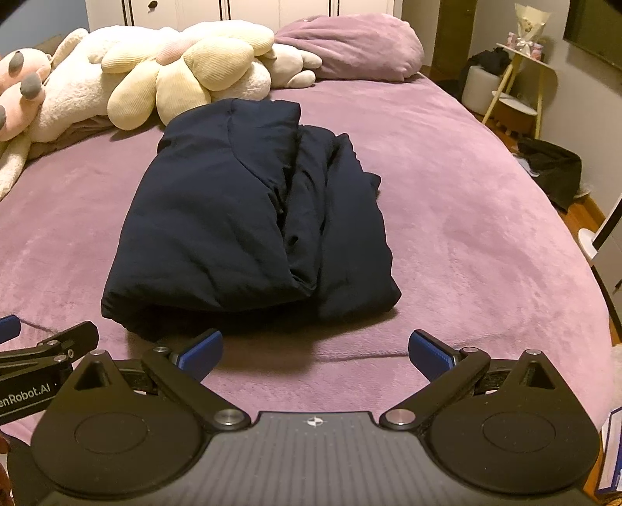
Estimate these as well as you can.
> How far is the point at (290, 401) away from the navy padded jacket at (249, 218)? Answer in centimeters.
16.0
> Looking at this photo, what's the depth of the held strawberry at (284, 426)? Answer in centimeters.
No held strawberry visible
